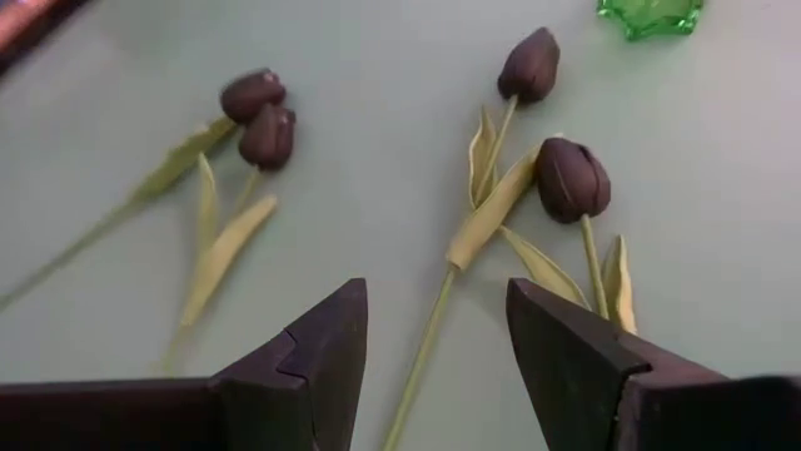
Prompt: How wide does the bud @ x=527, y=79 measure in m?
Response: 0.028 m

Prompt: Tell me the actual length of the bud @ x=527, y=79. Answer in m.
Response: 0.043 m

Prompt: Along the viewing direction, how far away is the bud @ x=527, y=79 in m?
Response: 0.231 m

